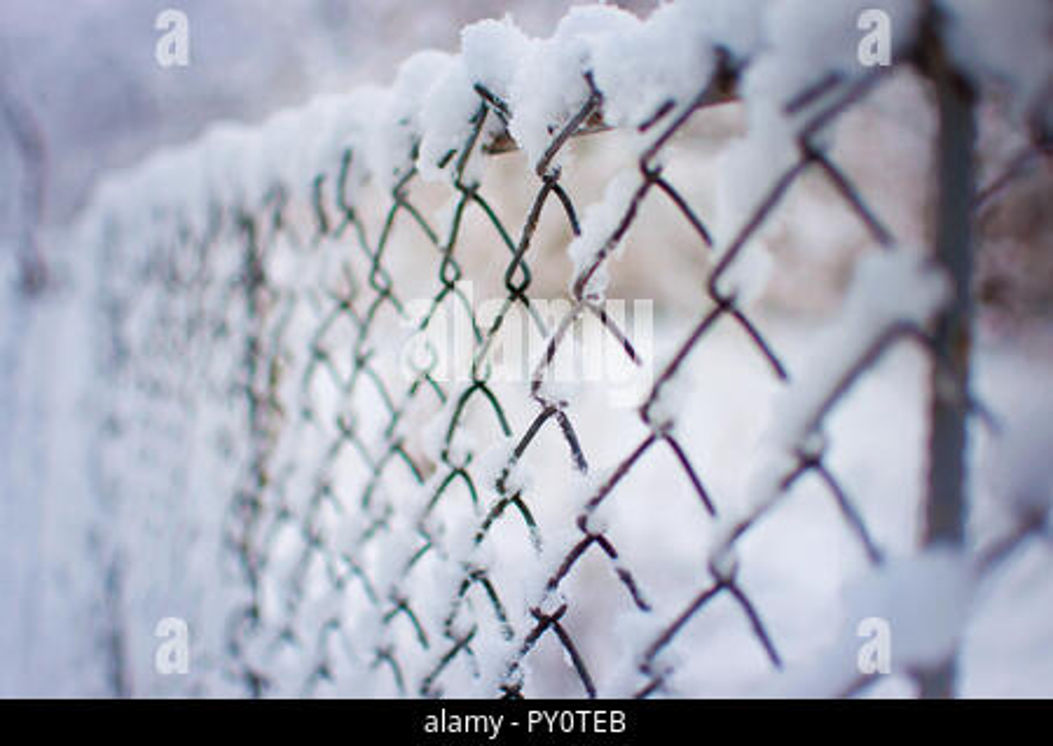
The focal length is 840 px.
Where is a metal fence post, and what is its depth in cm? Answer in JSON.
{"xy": [951, 323], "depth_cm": 50.6}
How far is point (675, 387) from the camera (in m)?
0.657
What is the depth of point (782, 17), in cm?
53.1
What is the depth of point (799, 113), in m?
0.539
